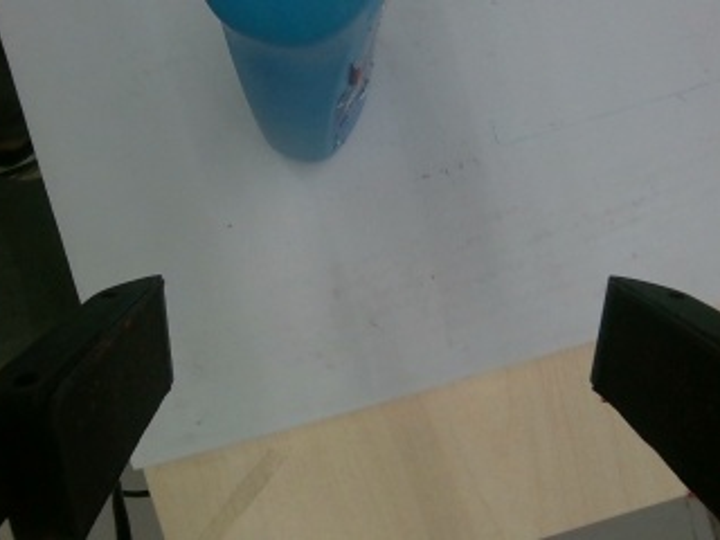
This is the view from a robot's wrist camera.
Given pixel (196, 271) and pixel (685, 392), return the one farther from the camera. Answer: Pixel (196, 271)
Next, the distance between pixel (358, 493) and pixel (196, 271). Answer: Around 0.156 meters
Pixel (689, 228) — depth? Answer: Around 0.289 meters
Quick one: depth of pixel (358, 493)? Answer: Around 0.278 meters
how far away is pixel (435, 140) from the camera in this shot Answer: Around 0.276 meters
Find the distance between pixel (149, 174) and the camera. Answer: Around 0.265 meters
